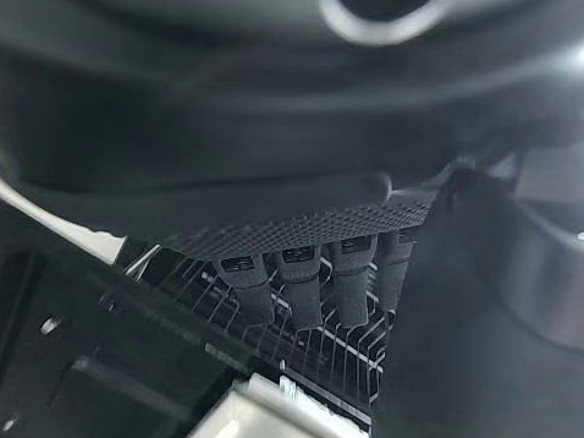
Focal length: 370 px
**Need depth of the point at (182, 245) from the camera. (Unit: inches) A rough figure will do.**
around 4 inches

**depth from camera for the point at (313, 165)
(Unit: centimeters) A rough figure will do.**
around 7 centimeters

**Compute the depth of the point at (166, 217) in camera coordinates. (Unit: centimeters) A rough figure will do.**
around 7 centimeters

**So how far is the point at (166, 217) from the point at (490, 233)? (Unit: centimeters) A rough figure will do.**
around 6 centimeters

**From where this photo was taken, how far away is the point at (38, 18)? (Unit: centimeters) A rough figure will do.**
around 5 centimeters

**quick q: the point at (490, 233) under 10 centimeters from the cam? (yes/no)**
yes

